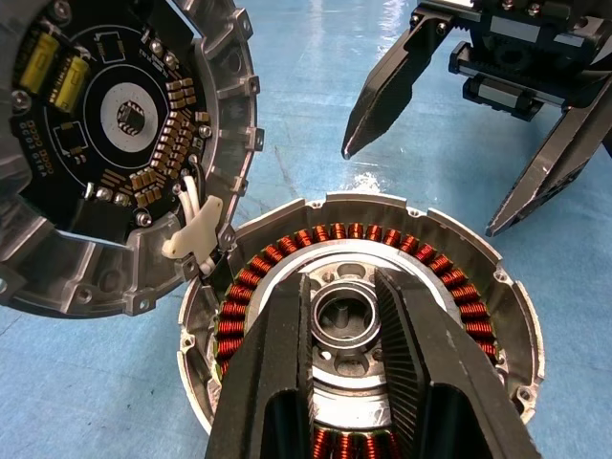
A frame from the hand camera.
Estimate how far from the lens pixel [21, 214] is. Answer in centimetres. 7.5 cm
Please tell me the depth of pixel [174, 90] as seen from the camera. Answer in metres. 0.107 m
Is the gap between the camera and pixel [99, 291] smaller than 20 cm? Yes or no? yes
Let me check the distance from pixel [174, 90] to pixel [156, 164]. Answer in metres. 0.022 m
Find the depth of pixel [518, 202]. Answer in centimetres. 13.0 cm
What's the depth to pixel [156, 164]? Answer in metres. 0.106 m
